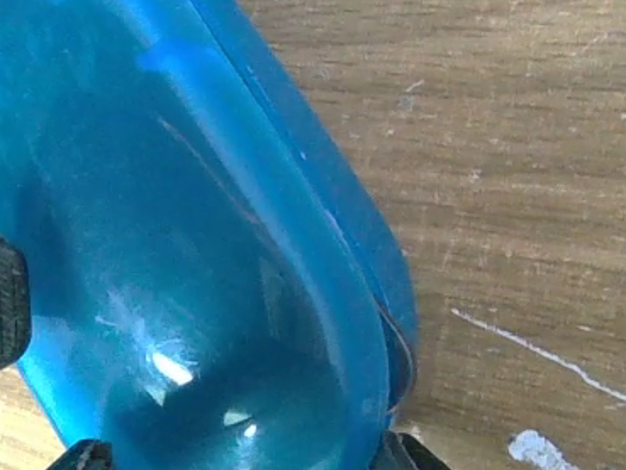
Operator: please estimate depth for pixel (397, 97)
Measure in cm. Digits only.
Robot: 11.3
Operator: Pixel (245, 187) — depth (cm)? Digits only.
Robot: 9.3
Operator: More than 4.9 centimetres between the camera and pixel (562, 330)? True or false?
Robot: True.
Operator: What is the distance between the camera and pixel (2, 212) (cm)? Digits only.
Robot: 11.0
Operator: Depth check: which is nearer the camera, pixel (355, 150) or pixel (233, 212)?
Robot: pixel (233, 212)
